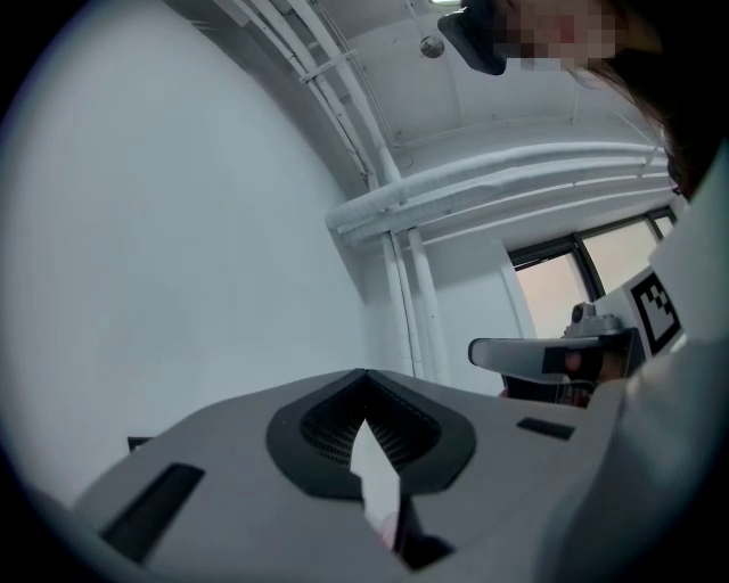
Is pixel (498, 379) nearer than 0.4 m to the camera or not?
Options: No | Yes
No
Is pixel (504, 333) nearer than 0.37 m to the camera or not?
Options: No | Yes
No
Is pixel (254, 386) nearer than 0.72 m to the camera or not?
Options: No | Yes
Yes
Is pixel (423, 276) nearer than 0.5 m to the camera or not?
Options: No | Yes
No
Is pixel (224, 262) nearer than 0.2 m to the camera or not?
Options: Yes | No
No
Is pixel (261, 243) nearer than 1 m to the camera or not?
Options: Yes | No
Yes
